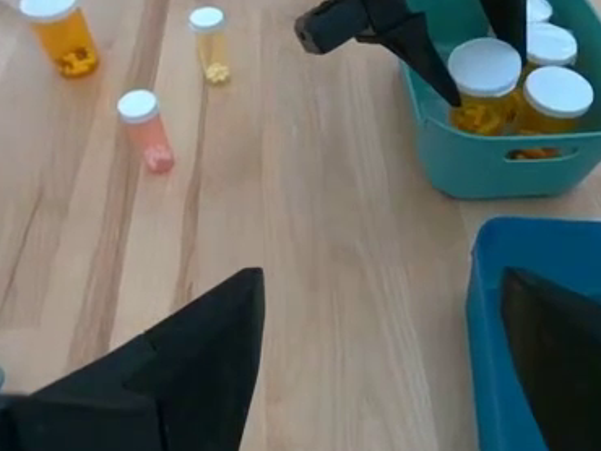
- If the bottle at (138, 104) had been mistakenly moved to exactly where the white cap at (557, 90) is, which way would it need to go back in the image, right or left?
[a] left [b] right
- a
- If a marble started at the teal bin at (475, 171) and rolled straight toward the left edge of the photo, would it cross the photo's centre line?
[a] no [b] yes
- b
- Would the white cap at (557, 90) mostly fit inside a crop of the image's left half?
[a] no [b] yes
- a
